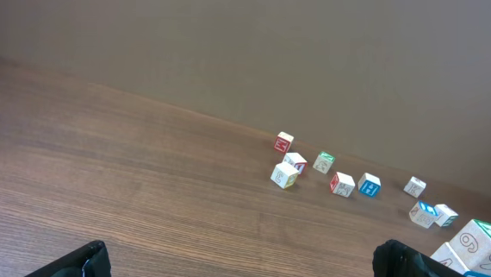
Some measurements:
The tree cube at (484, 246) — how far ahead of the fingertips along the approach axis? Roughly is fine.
10 cm or so.
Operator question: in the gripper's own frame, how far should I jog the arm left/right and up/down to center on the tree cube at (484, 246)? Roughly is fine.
Move 19 cm right and 9 cm down.
